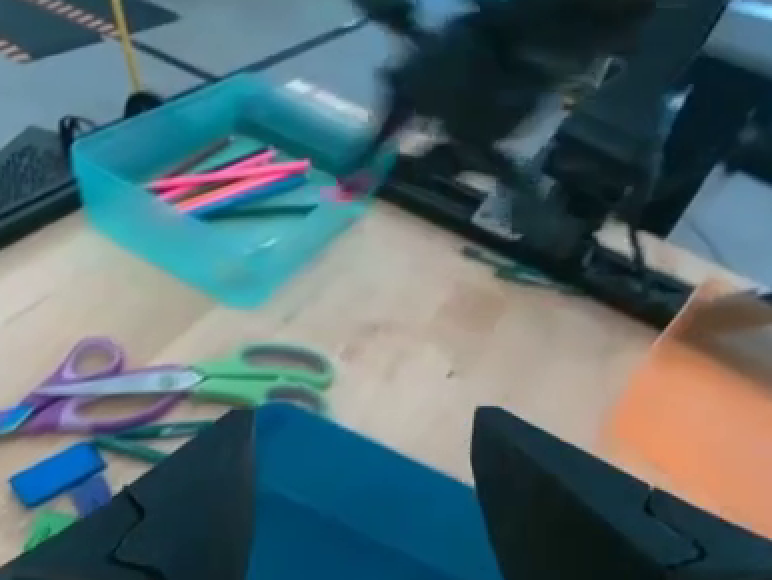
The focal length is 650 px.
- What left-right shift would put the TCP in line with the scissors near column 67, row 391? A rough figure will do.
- left by 6 inches
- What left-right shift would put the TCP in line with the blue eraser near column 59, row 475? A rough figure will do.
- left by 6 inches
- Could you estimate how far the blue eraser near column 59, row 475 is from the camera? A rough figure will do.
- 14 inches
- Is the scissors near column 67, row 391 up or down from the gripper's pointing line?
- down
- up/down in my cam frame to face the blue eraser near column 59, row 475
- down
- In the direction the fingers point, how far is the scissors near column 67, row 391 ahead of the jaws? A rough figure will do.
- 11 inches
